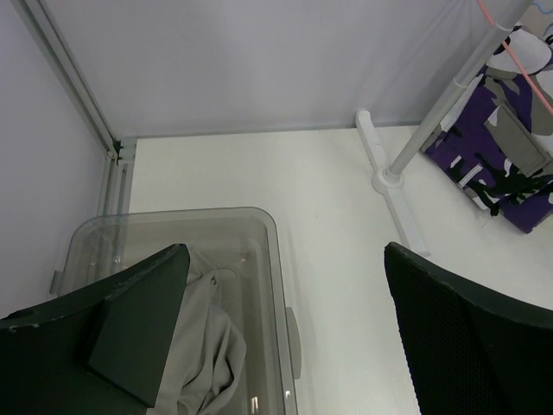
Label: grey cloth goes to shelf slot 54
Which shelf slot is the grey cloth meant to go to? The grey cloth goes to shelf slot 54.
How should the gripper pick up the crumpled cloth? Pinch a raised fold and lift gently.
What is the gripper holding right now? The gripper isn't holding anything.
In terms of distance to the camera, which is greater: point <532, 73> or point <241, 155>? Point <241, 155>.
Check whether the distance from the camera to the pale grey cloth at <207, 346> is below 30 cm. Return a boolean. False
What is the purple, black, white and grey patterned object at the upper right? It is a piece of fabric with a camouflage pattern.
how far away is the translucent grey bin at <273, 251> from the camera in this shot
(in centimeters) Approx. 51.0 cm.
